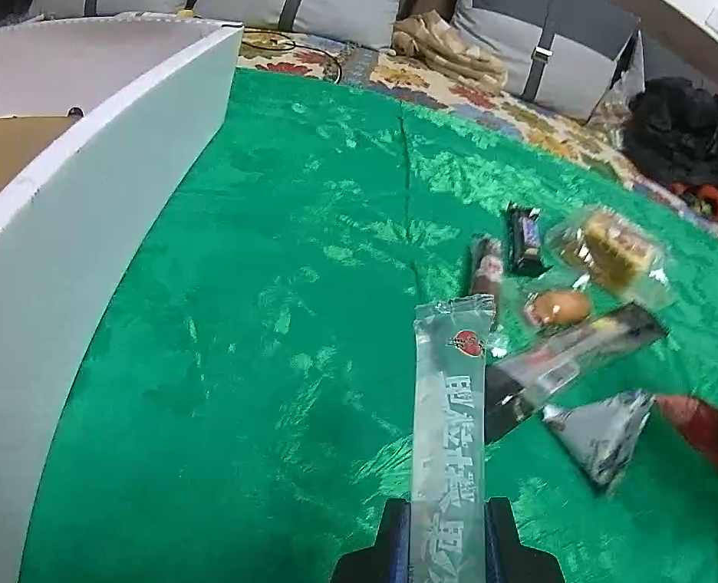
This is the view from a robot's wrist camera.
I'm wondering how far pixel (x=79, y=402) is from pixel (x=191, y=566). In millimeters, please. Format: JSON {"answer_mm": 91}
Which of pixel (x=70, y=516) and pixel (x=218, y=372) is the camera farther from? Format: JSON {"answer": "pixel (x=218, y=372)"}
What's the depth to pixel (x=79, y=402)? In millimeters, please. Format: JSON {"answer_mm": 185}
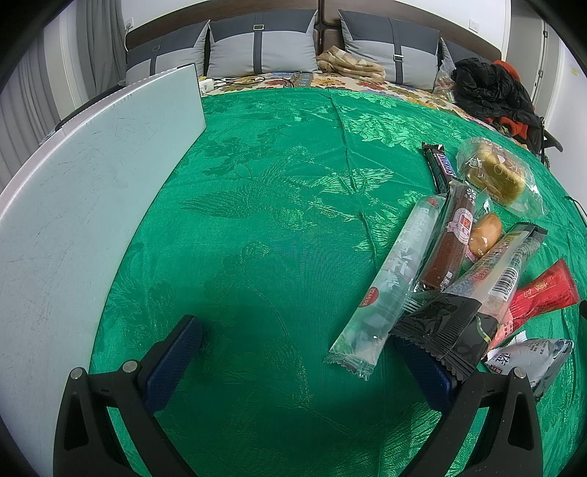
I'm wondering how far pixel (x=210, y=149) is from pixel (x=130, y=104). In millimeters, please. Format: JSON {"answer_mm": 115}
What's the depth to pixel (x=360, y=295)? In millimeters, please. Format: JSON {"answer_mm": 121}
